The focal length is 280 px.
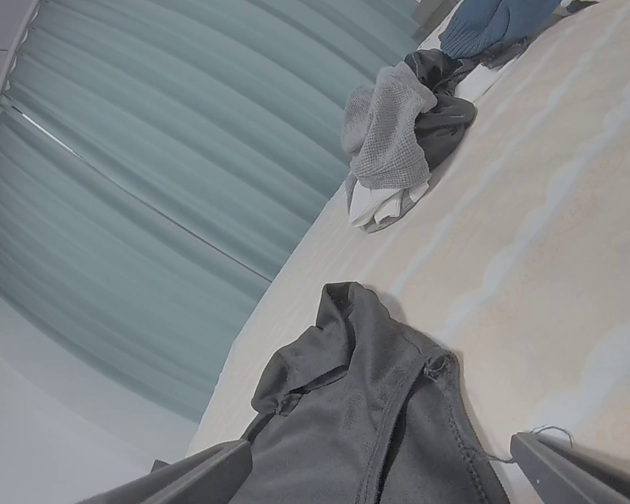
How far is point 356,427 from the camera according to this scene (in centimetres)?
14.3

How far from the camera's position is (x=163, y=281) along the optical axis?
176.2 cm

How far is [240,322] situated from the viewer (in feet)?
5.97

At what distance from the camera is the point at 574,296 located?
0.08 meters

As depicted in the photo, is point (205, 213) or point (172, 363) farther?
point (172, 363)

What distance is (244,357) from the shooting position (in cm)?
77.1

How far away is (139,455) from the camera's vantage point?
178.7 cm

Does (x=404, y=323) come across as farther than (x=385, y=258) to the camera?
No

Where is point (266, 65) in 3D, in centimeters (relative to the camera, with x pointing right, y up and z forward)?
(-27.0, 92.6, 133.2)

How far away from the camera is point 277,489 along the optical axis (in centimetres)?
17.6

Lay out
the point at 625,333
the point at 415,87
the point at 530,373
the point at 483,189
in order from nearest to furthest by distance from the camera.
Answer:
the point at 625,333
the point at 530,373
the point at 483,189
the point at 415,87

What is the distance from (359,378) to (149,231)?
5.976 ft

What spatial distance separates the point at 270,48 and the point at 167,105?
60.2cm

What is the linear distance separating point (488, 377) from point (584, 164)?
4.66 inches

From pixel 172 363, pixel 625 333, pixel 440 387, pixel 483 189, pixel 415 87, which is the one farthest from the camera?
pixel 172 363

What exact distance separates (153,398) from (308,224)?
200.9cm

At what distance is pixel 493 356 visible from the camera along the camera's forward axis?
96 mm

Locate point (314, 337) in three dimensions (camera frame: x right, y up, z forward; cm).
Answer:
(-0.2, -7.6, 25.1)

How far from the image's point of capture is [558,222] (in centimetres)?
10.2

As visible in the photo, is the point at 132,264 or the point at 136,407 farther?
the point at 136,407

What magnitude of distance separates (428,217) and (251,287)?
1.60 metres

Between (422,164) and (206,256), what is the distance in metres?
1.61

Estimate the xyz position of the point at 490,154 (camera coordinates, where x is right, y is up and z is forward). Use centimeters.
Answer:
(13.7, 8.4, 20.1)
